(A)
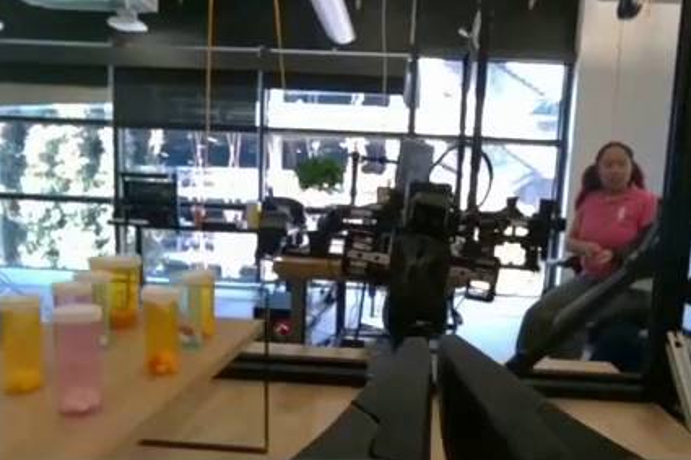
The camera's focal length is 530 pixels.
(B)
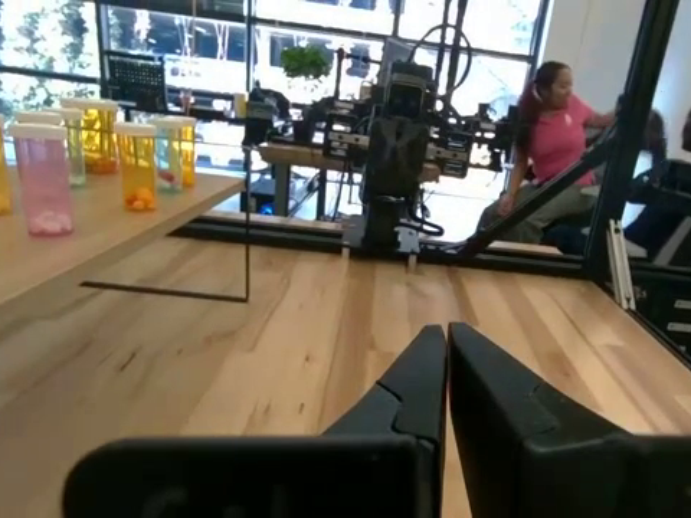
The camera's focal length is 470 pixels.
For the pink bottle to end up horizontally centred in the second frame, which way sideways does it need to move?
right
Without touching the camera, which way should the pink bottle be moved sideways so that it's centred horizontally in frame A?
right
